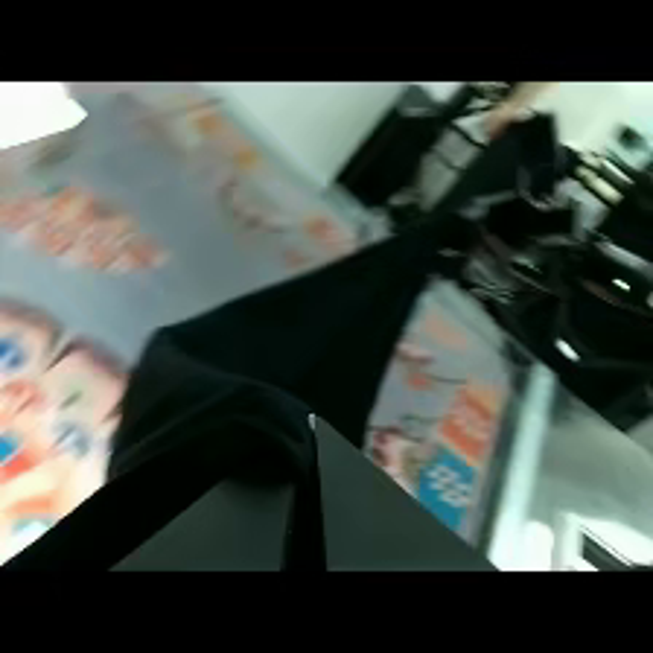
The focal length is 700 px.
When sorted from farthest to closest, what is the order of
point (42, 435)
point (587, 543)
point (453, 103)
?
1. point (453, 103)
2. point (587, 543)
3. point (42, 435)

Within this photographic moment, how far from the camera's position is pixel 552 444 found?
1136 millimetres

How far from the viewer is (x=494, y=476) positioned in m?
1.012

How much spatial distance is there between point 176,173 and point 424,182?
85.19 inches

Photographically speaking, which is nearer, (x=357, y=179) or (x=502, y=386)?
(x=502, y=386)

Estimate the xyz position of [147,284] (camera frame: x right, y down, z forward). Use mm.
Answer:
(-197, -67, 876)

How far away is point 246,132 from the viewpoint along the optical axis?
1305 millimetres

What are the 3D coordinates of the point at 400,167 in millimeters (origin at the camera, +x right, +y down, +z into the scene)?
(409, -724, 2977)

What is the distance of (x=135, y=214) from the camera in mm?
960

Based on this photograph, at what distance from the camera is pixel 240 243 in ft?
3.448

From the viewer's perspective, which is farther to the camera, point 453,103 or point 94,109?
point 453,103

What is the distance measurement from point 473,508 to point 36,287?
0.620 meters

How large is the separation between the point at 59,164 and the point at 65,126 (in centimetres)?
8.5

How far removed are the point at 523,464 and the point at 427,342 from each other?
0.247 metres

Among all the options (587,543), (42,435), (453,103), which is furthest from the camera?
(453,103)

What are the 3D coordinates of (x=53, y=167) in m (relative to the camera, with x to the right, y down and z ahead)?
(-0.333, -0.226, 0.929)

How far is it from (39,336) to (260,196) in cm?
54.3

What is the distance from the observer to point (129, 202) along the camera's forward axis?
972 mm

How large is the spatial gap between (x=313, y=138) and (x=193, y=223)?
5.747ft

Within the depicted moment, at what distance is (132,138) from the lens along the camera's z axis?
1.082 meters

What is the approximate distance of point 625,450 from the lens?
1.260 meters

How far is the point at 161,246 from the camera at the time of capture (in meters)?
0.944

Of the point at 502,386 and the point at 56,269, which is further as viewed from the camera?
the point at 502,386
